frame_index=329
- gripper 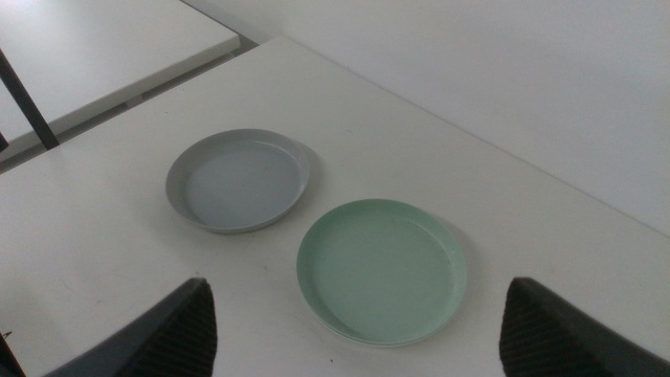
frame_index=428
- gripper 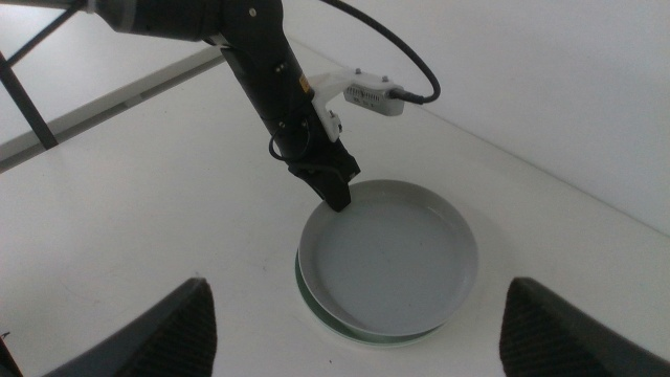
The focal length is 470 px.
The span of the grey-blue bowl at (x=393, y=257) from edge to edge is 0.197 meters.
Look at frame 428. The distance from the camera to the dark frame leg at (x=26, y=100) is 0.631 meters.
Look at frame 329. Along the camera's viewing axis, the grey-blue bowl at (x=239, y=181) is 0.632 meters out.
